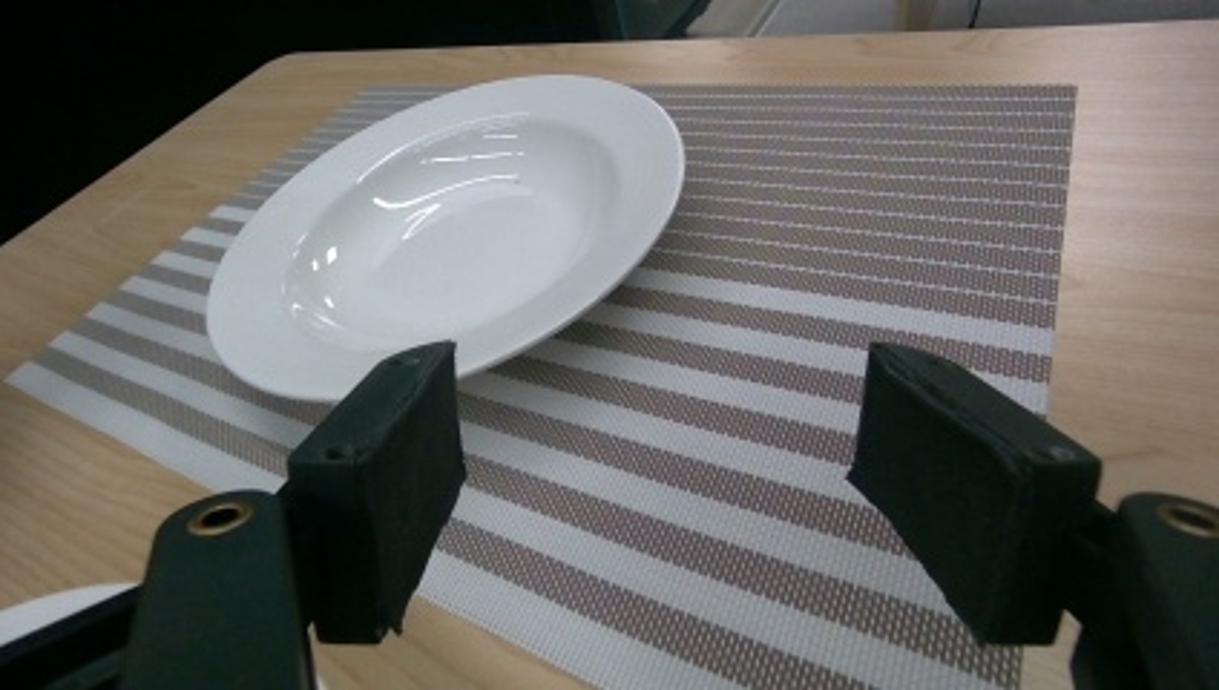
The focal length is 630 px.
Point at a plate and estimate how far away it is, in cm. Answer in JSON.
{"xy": [458, 228], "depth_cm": 30.7}
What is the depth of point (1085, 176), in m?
0.239
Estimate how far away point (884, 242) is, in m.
0.242
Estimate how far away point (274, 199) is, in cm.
30.9
